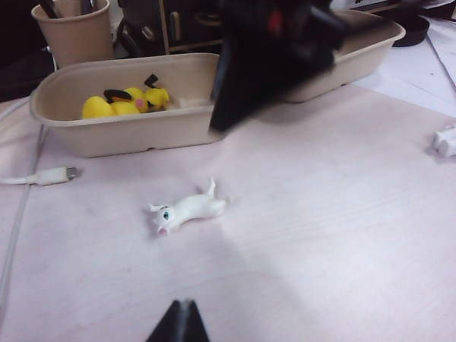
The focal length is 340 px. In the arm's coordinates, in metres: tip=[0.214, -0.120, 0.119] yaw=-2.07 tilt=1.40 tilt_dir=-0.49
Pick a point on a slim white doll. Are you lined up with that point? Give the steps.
Slim white doll: pixel (188, 208)
Going straight down, the gripper lands: below the picture
Error right in the picture ~ -0.018 m
Error up in the picture ~ 0.137 m
Picture right, in the arm's axes = (cos(yaw), sin(yaw)) = (cos(-2.07), sin(-2.07)) = (-0.479, -0.878)
Picture up, in the arm's axes = (-sin(yaw), cos(yaw)) = (0.878, -0.479)
Move = error right * picture right + error up * picture up = -0.018 * (-0.479, -0.878) + 0.137 * (0.878, -0.479) = (0.129, -0.050) m
Target = tip + move = (0.214, -0.120) + (0.129, -0.050) = (0.343, -0.170) m
Length of the move = sqrt(0.129**2 + (-0.050)**2) = 0.138 m
Lined up (within 0.02 m)? 0.138 >= 0.02, so no
